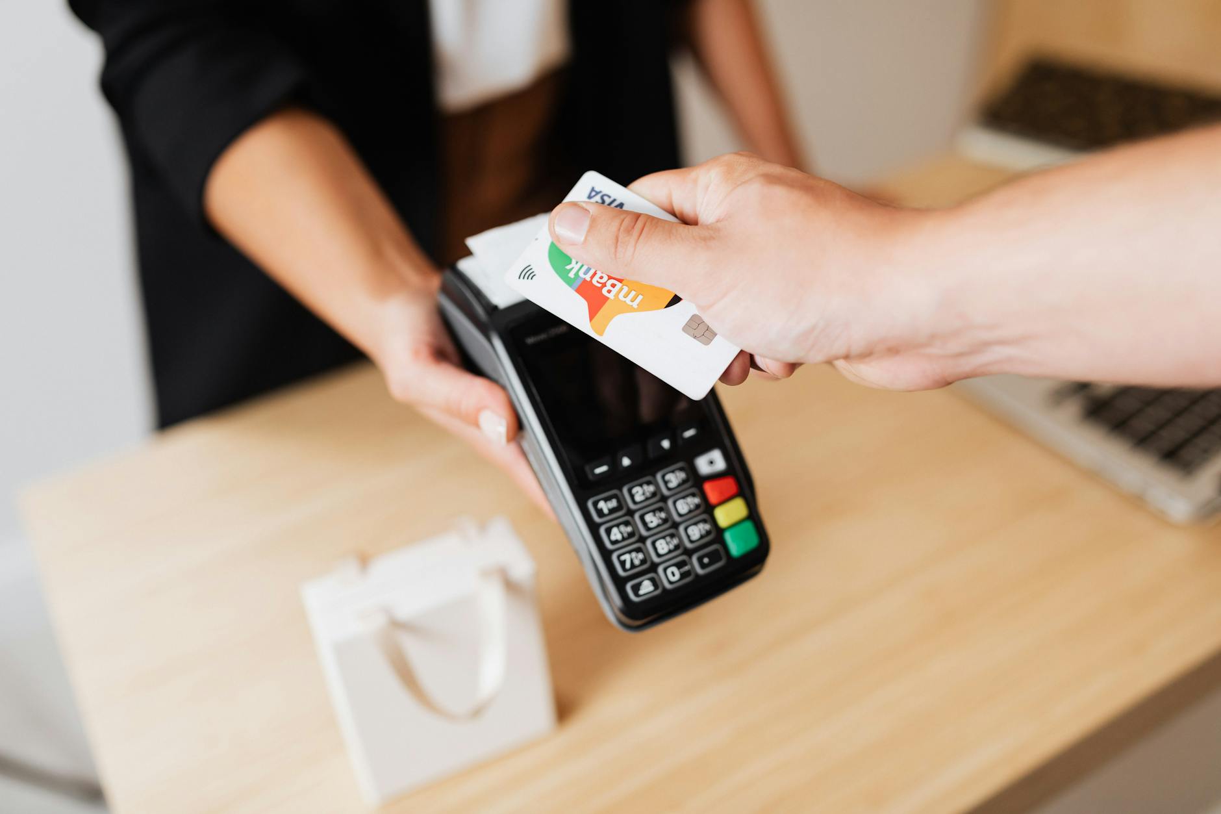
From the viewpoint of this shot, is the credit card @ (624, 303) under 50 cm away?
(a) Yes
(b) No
a
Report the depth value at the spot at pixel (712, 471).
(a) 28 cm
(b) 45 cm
b
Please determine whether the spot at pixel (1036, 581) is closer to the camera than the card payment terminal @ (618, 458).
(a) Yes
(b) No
b
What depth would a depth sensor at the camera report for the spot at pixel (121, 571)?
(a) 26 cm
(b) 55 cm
b
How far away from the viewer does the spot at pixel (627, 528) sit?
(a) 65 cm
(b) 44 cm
b
